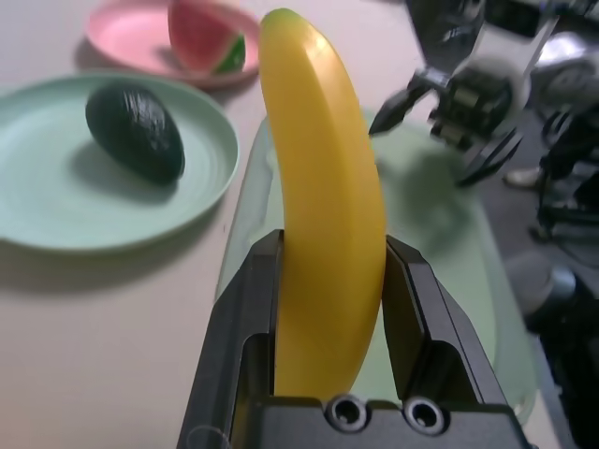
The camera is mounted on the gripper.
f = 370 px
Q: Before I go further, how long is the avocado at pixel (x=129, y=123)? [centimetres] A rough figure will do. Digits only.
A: 8
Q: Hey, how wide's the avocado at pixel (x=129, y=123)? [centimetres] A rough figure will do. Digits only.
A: 5
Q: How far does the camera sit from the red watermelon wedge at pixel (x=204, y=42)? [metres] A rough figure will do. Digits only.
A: 0.36
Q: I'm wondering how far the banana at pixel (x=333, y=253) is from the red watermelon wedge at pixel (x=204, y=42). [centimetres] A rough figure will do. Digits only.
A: 34
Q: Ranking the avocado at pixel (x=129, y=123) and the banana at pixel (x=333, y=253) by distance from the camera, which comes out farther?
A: avocado
